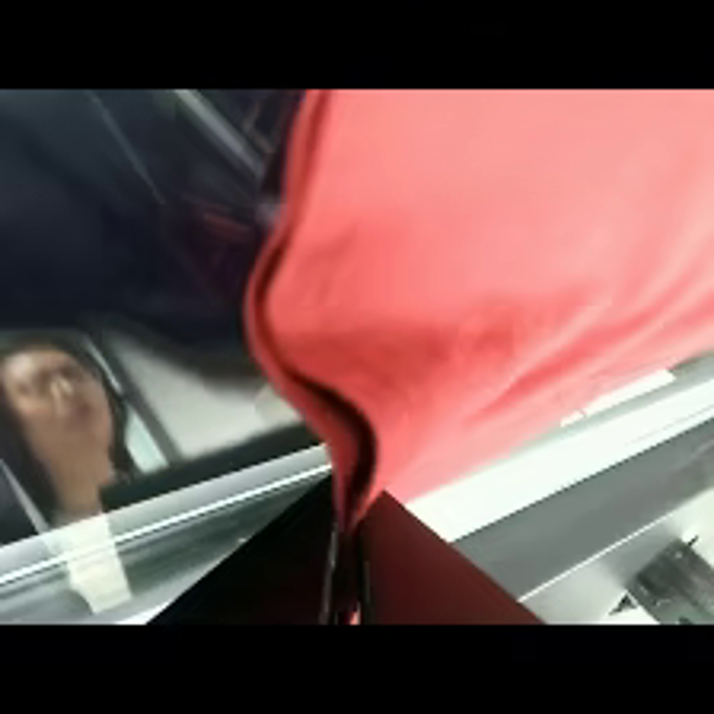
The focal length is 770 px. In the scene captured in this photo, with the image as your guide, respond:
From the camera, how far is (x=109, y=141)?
13.2 cm

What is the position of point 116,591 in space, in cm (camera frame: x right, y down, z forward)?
(-6.4, 6.5, 22.5)

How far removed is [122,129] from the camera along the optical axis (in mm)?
131

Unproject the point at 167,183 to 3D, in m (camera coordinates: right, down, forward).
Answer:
(-0.031, -0.035, 0.144)

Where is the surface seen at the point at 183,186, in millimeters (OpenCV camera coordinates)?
(-29, -35, 146)

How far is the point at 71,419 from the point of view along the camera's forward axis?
170mm

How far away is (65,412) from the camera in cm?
16.8

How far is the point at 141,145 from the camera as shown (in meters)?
0.135

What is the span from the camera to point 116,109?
0.421ft

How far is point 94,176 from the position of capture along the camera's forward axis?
0.442ft

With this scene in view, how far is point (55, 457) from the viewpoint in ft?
0.575

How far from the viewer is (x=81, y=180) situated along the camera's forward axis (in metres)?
0.134
